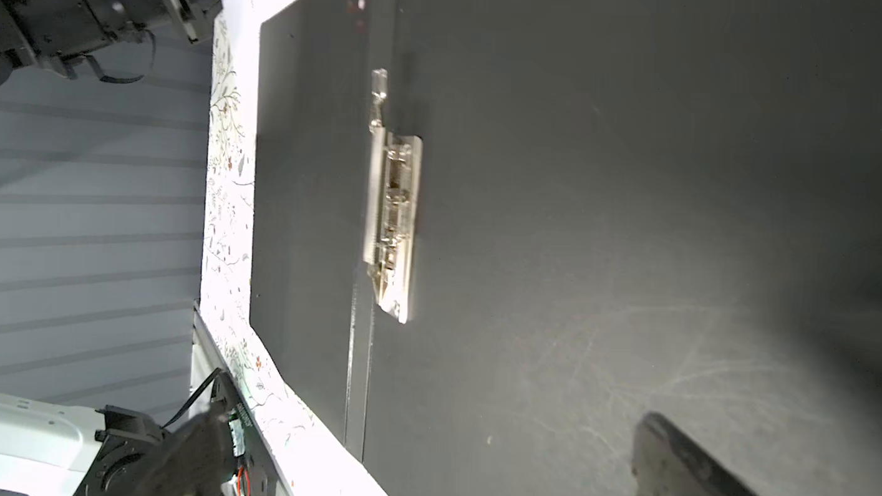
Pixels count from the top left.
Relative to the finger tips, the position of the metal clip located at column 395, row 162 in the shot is higher.
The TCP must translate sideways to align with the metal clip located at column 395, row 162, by 0.017 metres left.
